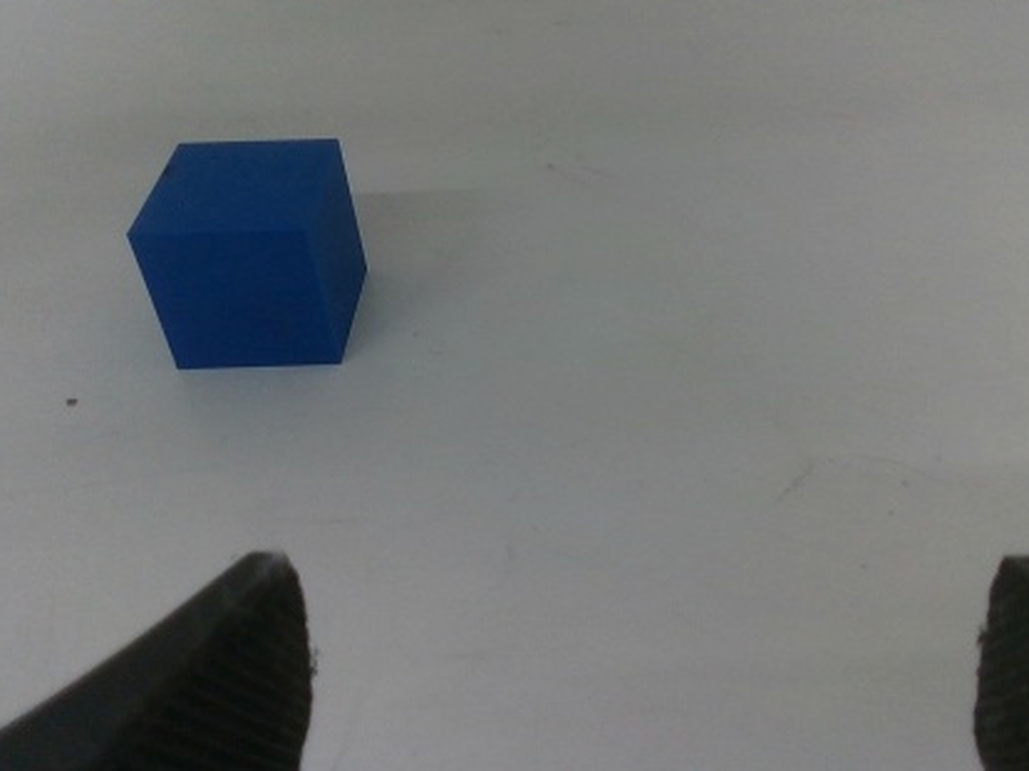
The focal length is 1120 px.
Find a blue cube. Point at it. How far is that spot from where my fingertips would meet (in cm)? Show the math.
Where the fingertips would meet: at (650, 626), depth ≈ 11.9 cm
Blue cube: at (244, 234), depth ≈ 31.6 cm
Forward = object depth - fingertip depth = 31.6 - 11.9 = 19.7 cm
Right of the fingertips ≈ -10.3 cm
Down from the fingertips ≈ -5.8 cm
Distance = √(forward² + right² + down²) = √(19.7² + (-10.3)² + (-5.8)²) = 23.0 cm
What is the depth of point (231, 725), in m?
0.095
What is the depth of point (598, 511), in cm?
30.0
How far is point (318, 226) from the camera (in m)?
0.326
